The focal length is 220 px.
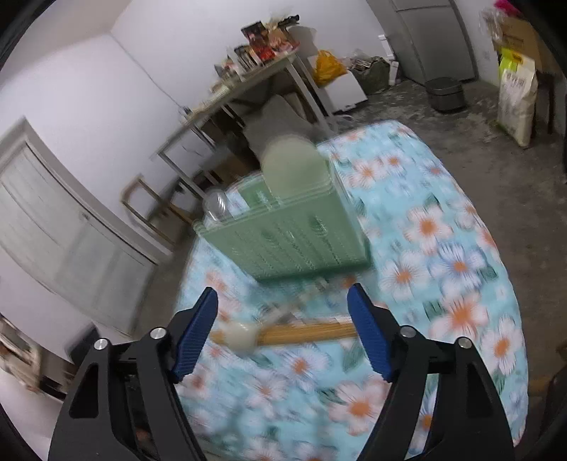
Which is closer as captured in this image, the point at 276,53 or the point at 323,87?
the point at 276,53

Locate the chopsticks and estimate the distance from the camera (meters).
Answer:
(308, 332), 0.243 meters

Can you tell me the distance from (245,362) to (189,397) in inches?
5.72

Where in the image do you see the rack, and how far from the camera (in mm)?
(301, 241), 243 mm

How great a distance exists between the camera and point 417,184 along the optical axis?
0.274 metres

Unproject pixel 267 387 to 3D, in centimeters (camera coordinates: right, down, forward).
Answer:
(-1.7, 19.4, 22.9)

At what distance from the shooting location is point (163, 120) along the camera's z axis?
6.633 ft

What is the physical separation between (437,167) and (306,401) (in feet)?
1.262

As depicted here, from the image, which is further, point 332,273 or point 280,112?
point 280,112

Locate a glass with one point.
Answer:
(218, 206)

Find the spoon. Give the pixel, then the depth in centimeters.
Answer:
[243, 337], 26.9 centimeters

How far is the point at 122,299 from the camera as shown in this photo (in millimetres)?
1519

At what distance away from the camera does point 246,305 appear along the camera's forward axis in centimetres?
32.5

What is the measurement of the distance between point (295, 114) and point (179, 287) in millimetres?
1594

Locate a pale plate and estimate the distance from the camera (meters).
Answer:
[294,170], 0.227 meters

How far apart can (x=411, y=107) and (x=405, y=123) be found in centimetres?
24.6

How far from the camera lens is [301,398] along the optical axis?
201mm

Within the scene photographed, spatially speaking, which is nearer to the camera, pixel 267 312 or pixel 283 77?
pixel 267 312

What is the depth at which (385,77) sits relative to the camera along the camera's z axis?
147.9cm

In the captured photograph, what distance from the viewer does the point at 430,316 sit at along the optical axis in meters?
0.180

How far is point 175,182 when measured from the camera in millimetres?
1665

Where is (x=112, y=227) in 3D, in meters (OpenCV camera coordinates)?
(-1.544, -0.062, 1.560)
